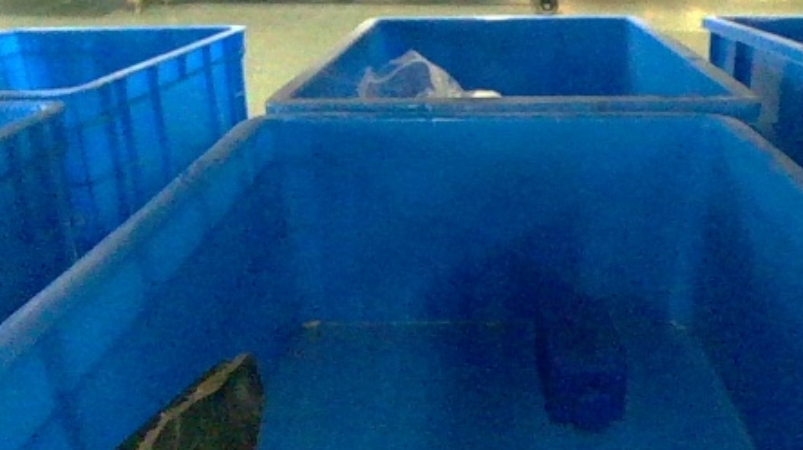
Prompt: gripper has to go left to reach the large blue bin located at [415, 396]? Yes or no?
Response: yes

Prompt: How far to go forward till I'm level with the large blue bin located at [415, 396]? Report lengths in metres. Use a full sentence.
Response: The along-axis distance from the fingertips to the large blue bin located at [415, 396] works out to 0.264 metres.

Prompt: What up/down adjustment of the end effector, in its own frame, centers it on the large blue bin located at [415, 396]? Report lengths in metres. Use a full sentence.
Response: The up/down move of the end effector in its own frame that lines it up with the large blue bin located at [415, 396] is 0.262 metres down.

